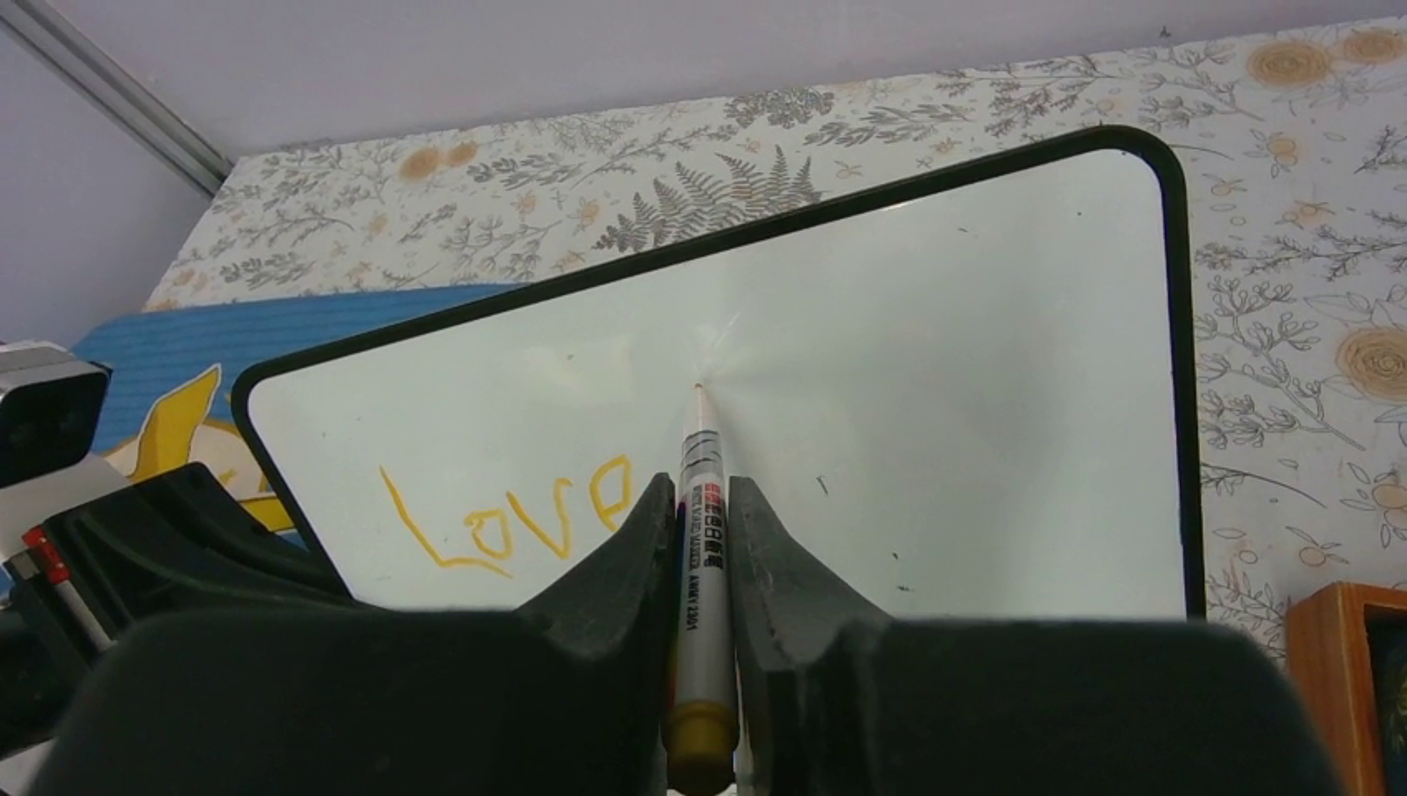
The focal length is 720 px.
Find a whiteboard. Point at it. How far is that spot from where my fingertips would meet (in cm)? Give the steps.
Where the fingertips would meet: at (706, 495), depth ~ 14.9 cm
Whiteboard: at (925, 335), depth ~ 20.8 cm
Forward = object depth - fingertip depth = 20.8 - 14.9 = 5.9 cm
Right of the fingertips ~ 6.3 cm
Down from the fingertips ~ -3.9 cm
Straight-line distance = sqrt(forward**2 + right**2 + down**2) = sqrt(5.9**2 + 6.3**2 + (-3.9)**2) = 9.5 cm
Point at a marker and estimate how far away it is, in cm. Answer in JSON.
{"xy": [701, 722], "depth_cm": 8.2}
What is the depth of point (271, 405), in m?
0.244
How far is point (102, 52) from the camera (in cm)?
61.4
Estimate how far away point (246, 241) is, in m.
0.625
